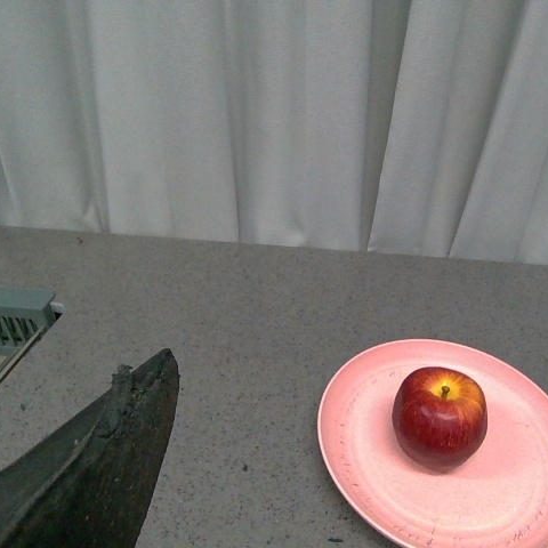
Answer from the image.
From where this photo was taken, how far away is the apple? -> 35.2 cm
3.7 cm wide hole, the apple pass or not -> no
Tell me how far into the scene the plate sits, measured from the camera. -> 38.2 cm
